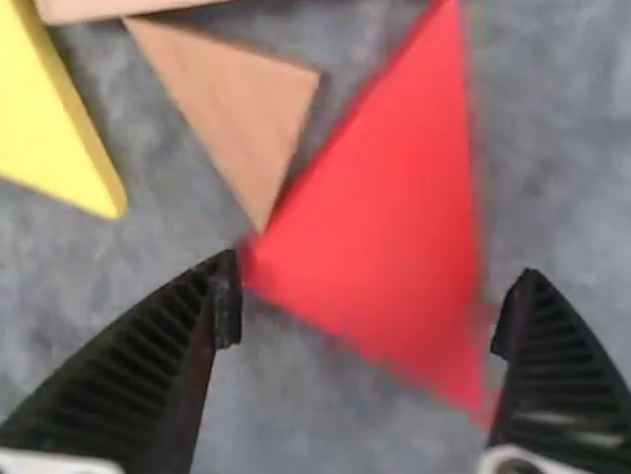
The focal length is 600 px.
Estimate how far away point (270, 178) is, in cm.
11.3
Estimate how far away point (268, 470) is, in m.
0.160
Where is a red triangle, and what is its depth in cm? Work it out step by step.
Position in the image: (396, 202)
Opposite edges: (265, 230), (476, 209)
Apparent span = sqrt((476 - 265)**2 + (230 - 209)**2) = 212 px
Physical span ~ 4.3 cm
Distance from the camera = focal length * physical span / apparent span = 600 * 4.3 / 212 = 12.2 cm
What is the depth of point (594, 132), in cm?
12.2
